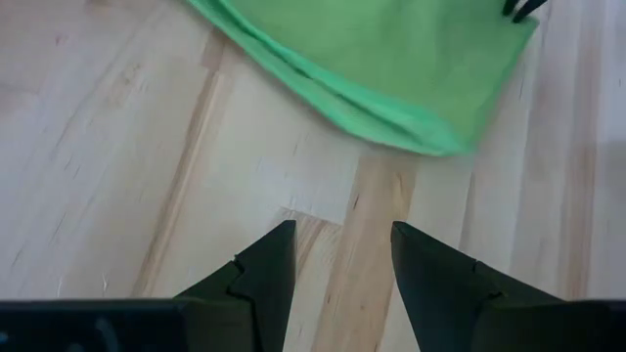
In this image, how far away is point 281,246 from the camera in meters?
0.083

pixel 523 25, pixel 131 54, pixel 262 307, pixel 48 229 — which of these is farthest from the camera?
pixel 523 25

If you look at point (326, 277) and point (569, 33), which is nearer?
point (326, 277)

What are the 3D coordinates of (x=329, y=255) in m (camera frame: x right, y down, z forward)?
(0.008, 0.046, 0.190)

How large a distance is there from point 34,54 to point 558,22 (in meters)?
0.383

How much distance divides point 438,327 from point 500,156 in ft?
0.670

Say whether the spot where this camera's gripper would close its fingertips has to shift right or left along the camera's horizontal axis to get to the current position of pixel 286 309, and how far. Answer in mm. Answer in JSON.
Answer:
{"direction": "left", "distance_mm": 18}

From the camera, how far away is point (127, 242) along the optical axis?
6.31 inches

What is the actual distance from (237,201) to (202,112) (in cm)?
5.4

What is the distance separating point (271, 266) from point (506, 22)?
289mm

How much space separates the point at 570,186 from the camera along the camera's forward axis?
0.835ft

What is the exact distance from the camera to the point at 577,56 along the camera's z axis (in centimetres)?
27.8

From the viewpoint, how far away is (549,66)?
0.266m

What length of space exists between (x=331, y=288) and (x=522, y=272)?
14.9cm

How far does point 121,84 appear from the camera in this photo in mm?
169

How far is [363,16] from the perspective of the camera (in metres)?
0.219

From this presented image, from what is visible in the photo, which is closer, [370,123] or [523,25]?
[370,123]

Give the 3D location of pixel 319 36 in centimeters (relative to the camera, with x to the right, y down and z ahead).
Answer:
(0.2, -9.3, 20.7)

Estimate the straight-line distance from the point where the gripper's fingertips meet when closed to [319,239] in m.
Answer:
0.082

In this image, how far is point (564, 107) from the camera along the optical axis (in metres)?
0.265

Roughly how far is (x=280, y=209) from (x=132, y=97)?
0.101 meters

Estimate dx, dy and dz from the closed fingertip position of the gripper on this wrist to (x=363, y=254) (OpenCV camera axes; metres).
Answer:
(0.019, 0.028, 0.087)

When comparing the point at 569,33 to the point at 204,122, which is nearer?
the point at 204,122

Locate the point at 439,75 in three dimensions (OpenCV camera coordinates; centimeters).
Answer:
(9.1, -7.6, 23.1)

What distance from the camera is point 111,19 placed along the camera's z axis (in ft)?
0.565

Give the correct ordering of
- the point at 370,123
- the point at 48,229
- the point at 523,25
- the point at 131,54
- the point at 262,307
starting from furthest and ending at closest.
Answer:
1. the point at 523,25
2. the point at 370,123
3. the point at 131,54
4. the point at 48,229
5. the point at 262,307

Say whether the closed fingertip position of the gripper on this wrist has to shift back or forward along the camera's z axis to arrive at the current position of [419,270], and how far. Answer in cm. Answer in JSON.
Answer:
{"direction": "back", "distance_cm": 2.7}
